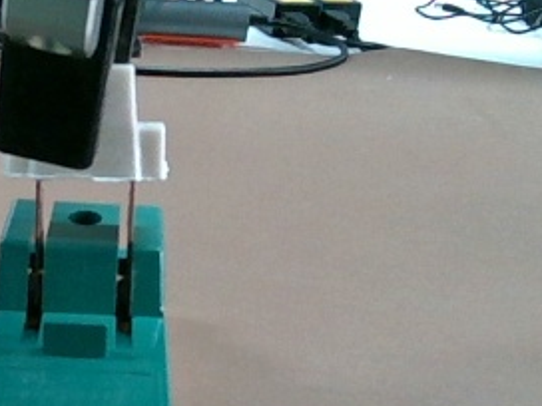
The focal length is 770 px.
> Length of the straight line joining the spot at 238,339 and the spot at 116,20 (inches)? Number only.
4.7
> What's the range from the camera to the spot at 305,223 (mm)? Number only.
330
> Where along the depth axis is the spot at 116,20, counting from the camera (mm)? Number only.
153
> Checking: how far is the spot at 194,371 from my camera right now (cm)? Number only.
22.3
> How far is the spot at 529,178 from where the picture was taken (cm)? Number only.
41.5
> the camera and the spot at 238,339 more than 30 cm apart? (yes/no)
No
